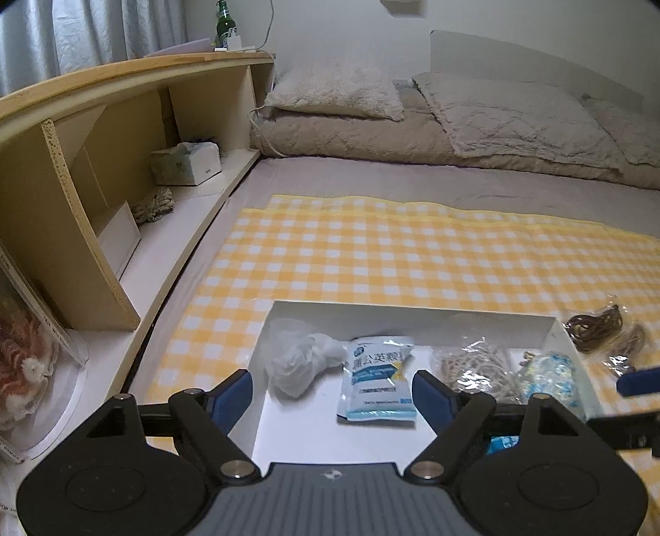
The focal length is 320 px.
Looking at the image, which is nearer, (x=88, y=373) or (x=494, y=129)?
(x=88, y=373)

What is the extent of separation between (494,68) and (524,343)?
1.152 meters

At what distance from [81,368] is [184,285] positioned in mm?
186

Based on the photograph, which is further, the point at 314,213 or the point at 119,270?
the point at 314,213

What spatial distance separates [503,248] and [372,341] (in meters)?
0.327

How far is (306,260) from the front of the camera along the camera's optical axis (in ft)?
1.504

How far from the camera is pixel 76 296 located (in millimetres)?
282

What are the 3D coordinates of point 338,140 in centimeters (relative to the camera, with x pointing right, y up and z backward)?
(2.1, 33.9, -80.3)

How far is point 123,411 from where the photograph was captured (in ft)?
0.246

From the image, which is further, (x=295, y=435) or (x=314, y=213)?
(x=314, y=213)

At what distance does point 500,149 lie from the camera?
77.8 cm

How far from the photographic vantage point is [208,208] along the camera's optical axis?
1.804 ft

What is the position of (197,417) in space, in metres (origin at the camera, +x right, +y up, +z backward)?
(-0.037, -0.041, -0.077)

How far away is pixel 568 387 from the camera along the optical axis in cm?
21.3

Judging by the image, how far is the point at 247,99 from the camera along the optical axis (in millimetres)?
775

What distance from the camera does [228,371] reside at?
298 mm

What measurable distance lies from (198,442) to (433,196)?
0.667 m

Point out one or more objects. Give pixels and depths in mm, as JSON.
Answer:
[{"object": "yellow-and-white checked cloth", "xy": [398, 258], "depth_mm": 468}, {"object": "white-and-blue printed sachet", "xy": [378, 382], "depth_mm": 267}, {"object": "shallow white cardboard tray", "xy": [402, 310], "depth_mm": 307}]
